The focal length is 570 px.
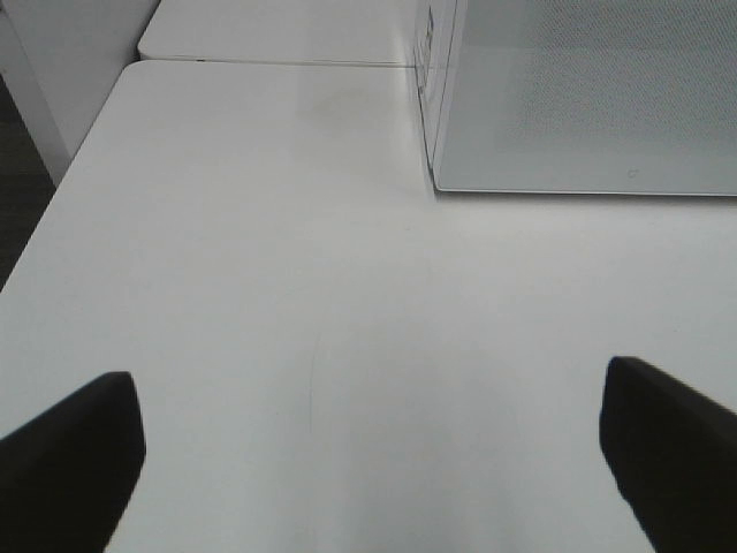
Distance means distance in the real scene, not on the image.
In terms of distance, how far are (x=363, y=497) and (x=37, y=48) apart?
45.8 cm

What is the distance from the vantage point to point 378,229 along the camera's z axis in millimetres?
517

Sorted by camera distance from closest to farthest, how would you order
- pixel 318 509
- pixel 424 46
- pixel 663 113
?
pixel 318 509, pixel 663 113, pixel 424 46

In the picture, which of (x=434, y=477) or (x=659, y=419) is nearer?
(x=659, y=419)

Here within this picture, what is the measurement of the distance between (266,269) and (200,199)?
111mm

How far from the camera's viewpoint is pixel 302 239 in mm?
506

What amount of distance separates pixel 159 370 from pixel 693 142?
0.479 m

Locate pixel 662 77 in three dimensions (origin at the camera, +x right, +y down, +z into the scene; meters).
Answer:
(0.233, -0.137, 0.452)

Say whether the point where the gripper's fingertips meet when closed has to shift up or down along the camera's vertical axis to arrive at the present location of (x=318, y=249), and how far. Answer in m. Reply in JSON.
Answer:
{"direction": "up", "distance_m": 0.033}

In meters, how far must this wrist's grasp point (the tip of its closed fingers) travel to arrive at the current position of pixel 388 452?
0.275

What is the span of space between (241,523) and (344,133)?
0.401 m

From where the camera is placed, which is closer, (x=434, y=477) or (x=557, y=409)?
(x=434, y=477)

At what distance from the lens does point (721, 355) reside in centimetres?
43.7

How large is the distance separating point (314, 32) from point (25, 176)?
140.8 centimetres

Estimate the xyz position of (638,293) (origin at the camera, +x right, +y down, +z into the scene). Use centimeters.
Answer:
(22.6, 3.5, 47.6)

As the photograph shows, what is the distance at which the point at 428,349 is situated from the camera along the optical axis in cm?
43.1

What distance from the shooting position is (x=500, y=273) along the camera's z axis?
486 millimetres

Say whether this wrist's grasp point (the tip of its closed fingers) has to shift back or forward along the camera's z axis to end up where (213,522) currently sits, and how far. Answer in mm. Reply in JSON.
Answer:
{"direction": "forward", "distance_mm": 222}

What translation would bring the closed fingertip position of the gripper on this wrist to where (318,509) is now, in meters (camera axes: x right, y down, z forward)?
(-0.029, 0.126, 0.229)

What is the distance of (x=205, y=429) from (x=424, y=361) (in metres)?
0.161

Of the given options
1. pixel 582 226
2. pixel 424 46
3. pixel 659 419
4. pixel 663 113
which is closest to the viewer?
pixel 659 419

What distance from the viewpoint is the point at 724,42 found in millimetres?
430

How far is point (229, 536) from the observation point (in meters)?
0.338

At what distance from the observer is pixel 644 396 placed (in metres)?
0.104

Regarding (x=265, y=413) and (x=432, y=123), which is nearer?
(x=265, y=413)

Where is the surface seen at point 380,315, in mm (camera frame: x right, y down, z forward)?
(11, 51, 452)

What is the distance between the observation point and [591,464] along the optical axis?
375 mm
